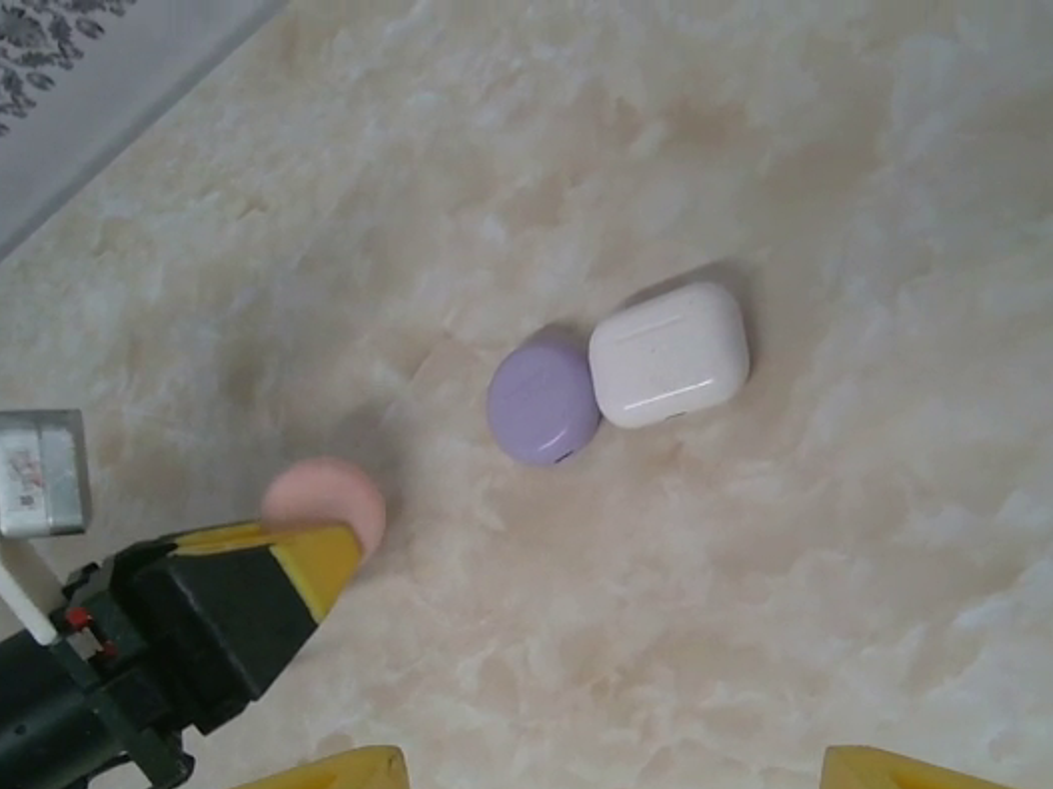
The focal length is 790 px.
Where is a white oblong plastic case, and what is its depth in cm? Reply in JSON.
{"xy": [670, 358], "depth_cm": 27.6}
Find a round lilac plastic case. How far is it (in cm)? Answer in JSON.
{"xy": [544, 414], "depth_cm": 30.1}
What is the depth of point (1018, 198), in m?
0.244
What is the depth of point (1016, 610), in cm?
23.1
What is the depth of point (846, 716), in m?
0.251
